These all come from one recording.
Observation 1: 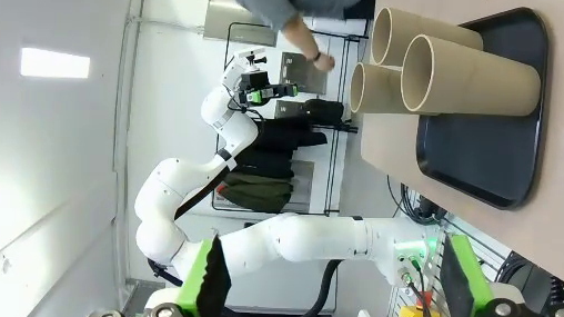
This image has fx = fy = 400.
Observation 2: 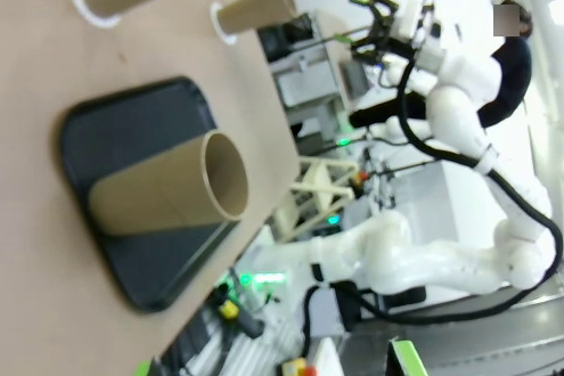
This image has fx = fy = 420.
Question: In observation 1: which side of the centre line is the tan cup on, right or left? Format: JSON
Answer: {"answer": "right"}

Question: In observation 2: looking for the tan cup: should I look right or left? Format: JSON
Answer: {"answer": "left"}

